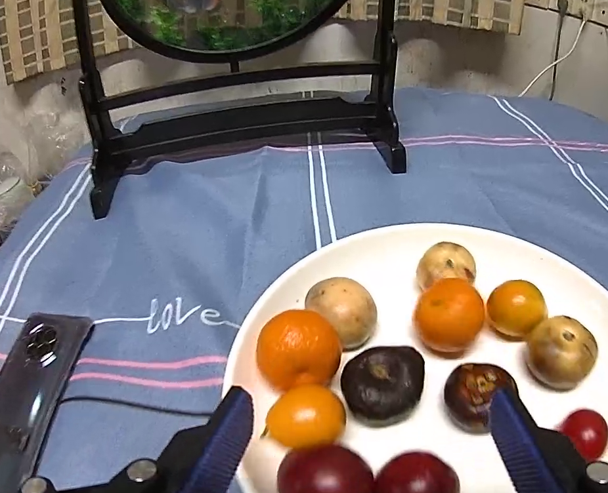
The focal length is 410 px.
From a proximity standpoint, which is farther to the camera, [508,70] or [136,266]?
[508,70]

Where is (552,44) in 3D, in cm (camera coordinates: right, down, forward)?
(70.6, -63.5, 93.2)

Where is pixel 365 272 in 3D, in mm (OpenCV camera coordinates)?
(42, 18, 274)

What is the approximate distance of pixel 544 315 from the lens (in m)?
0.213

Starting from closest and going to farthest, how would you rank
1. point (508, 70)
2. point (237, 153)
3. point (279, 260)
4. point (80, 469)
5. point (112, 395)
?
point (80, 469), point (112, 395), point (279, 260), point (237, 153), point (508, 70)

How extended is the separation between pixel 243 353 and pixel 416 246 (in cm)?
14.5

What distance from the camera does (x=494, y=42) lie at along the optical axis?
955 millimetres

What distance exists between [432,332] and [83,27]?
45.5 cm

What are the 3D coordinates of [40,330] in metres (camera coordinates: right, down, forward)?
(-0.213, 0.059, 0.267)

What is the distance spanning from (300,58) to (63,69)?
2.354 ft

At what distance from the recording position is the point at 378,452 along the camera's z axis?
0.185 meters

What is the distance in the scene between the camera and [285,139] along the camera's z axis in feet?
1.657

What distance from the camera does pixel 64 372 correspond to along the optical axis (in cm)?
23.8

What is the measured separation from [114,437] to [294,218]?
9.22 inches

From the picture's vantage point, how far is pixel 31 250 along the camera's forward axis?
34.8cm

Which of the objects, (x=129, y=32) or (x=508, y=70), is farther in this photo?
(x=508, y=70)

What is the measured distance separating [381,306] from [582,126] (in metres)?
0.512

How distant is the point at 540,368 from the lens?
0.630ft

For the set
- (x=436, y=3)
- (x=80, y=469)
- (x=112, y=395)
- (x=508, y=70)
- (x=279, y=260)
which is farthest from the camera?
(x=508, y=70)

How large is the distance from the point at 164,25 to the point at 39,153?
3.388ft

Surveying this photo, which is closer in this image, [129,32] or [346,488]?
[346,488]

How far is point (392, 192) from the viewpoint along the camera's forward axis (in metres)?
0.402

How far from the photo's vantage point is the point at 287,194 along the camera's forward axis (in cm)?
39.6
